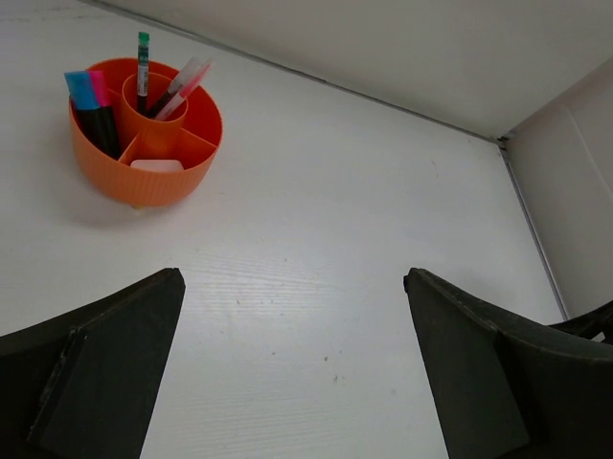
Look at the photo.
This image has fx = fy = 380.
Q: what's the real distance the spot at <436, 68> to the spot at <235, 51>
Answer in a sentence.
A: The spot at <235, 51> lies at a distance from the spot at <436, 68> of about 383 millimeters.
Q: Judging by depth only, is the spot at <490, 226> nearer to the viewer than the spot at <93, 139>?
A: No.
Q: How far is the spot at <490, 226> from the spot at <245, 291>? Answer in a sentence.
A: The distance of the spot at <490, 226> from the spot at <245, 291> is about 551 millimeters.
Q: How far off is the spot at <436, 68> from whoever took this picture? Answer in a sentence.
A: From where the picture was taken, the spot at <436, 68> is about 720 millimeters away.
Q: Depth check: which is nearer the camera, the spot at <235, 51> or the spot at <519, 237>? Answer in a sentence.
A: In the comparison between the spot at <235, 51> and the spot at <519, 237>, the closer to the camera is the spot at <235, 51>.
